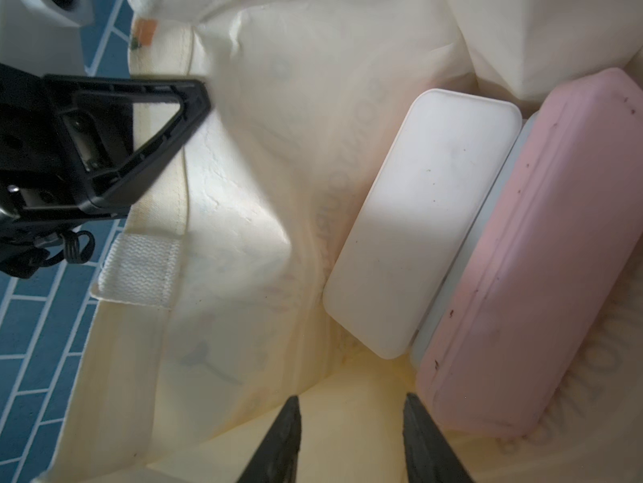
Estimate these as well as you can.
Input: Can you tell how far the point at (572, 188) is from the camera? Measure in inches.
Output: Estimated at 4.8 inches.
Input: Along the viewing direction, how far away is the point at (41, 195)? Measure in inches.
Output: 5.9 inches from the camera.
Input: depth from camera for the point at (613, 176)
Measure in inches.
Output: Approximately 4.8 inches.
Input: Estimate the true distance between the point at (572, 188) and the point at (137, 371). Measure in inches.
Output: About 9.7 inches.
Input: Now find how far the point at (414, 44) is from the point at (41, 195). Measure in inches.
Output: Straight line: 9.0 inches.
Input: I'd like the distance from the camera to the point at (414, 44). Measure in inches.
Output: 7.1 inches from the camera.
